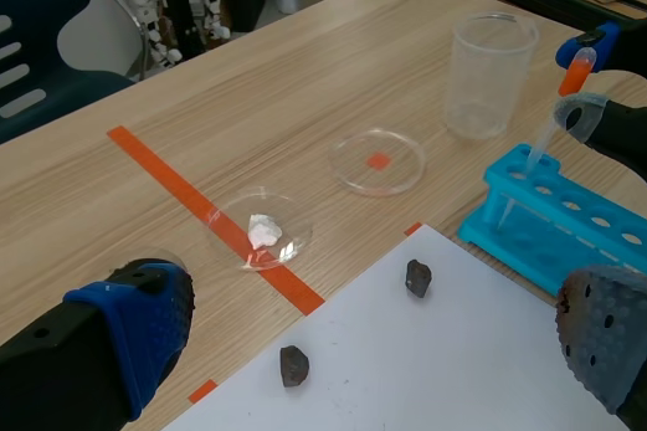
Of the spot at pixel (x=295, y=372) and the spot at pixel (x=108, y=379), the spot at pixel (x=295, y=372) is lower.
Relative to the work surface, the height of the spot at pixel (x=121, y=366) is 223 mm.
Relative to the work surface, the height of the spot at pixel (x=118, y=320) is 231 mm.
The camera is 307 mm above the work surface.
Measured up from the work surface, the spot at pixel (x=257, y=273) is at 0 mm.
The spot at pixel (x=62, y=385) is 235 mm above the work surface.
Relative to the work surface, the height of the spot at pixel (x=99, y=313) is 235 mm.
